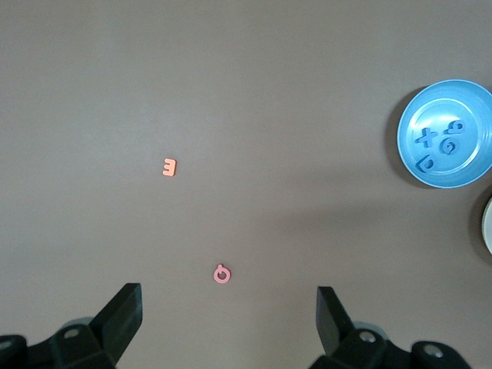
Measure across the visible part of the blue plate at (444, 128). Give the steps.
Real size: about 19.6 cm
Edges: (444, 81), (444, 187)
Size in pixels = 187 - 81 = 106 px
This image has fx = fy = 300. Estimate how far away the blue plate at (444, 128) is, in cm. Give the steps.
Depth = focal length * real size / size in pixels = 300 * 19.6 / 106 = 55.5 cm
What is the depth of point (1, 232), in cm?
59.4
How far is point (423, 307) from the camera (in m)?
0.610
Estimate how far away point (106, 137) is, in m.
0.571
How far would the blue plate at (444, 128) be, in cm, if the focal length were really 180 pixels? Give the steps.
Depth = focal length * real size / size in pixels = 180 * 19.6 / 106 = 33.3 cm
